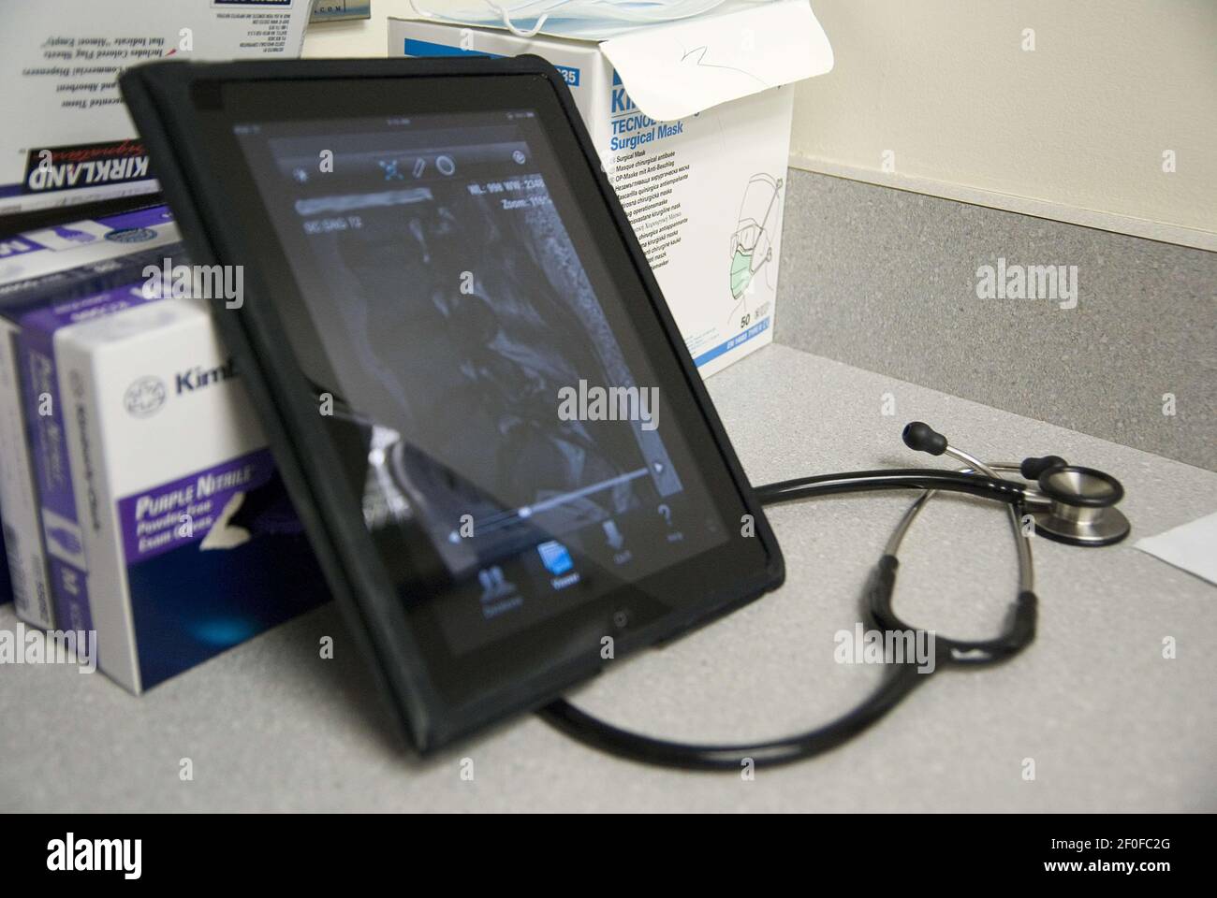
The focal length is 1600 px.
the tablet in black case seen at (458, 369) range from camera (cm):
57.1
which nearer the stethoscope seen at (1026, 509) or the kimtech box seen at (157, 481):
kimtech box
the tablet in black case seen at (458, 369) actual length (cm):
24.1
